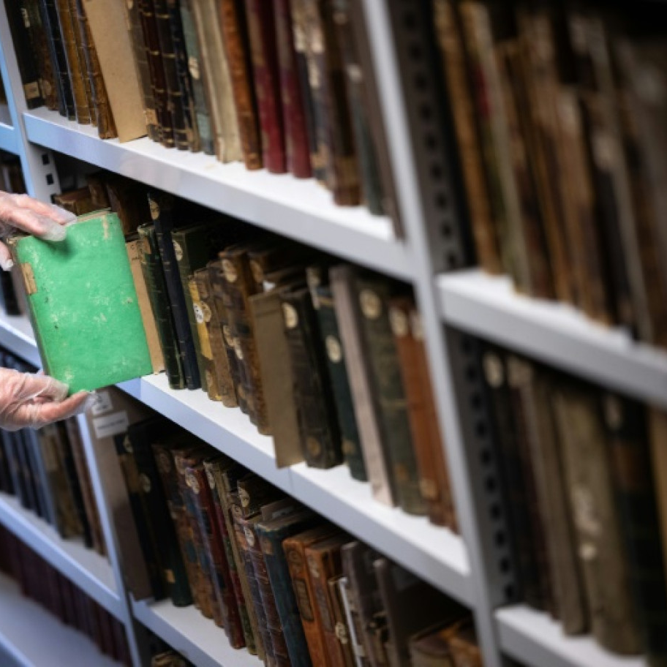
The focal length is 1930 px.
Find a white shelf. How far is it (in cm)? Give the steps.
Pixel: (234, 192)
Edges: (23, 117), (408, 255)
Span in the image = sqrt((408 - 23)^2 + (255 - 117)^2) = 409 px
Real span: about 39.2 cm
Depth = focal length * real span / span in the image = 1930 * 39.2 / 409 = 185.0 cm
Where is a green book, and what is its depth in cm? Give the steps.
Pixel: (85, 303)
Edges: (69, 225), (104, 385)
Span in the image = sqrt((104 - 69)^2 + (385 - 225)^2) = 164 px
Real span: about 17.6 cm
Depth = focal length * real span / span in the image = 1930 * 17.6 / 164 = 207.1 cm
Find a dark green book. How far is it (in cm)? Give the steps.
Pixel: (390, 389)
Edges: (368, 273), (412, 513)
Span in the image = sqrt((412 - 368)^2 + (513 - 273)^2) = 244 px
Real span: about 22.2 cm
Depth = focal length * real span / span in the image = 1930 * 22.2 / 244 = 175.6 cm
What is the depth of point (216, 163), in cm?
194.7
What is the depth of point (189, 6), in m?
1.889
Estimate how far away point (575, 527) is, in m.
1.601
